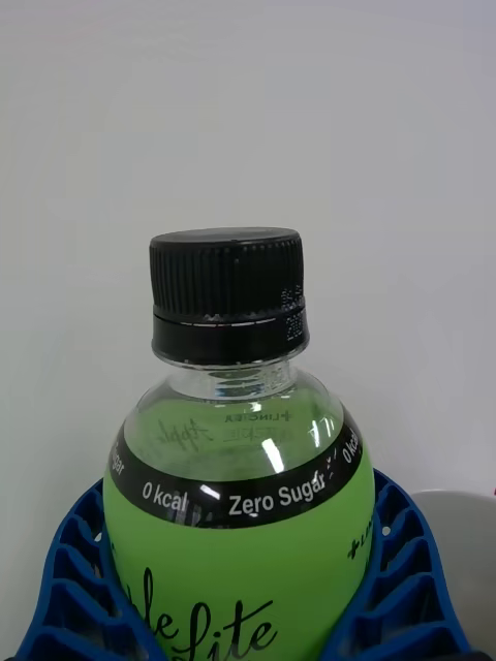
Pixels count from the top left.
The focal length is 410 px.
[request] How far does the camera sit from the spot at pixel x=371, y=264? Round it.
[reply] 0.31 meters
[request] For my depth test, please say which of the spot at pixel x=412, y=426 and the spot at pixel x=320, y=302 is the farther object.
[reply] the spot at pixel x=412, y=426
[request] Please identify which of the spot at pixel x=409, y=365 and the spot at pixel x=321, y=306 is nearest the camera.
[reply] the spot at pixel x=321, y=306
[request] From where this photo was taken, how far away is the spot at pixel x=406, y=374? Round it.
[reply] 0.36 meters
[request] Could you estimate how far the spot at pixel x=425, y=249 is from the camera? Round it.
[reply] 0.34 meters
[request] Estimate the true distance between the spot at pixel x=425, y=249 and the spot at pixel x=320, y=302. Round it.
[reply] 0.12 meters
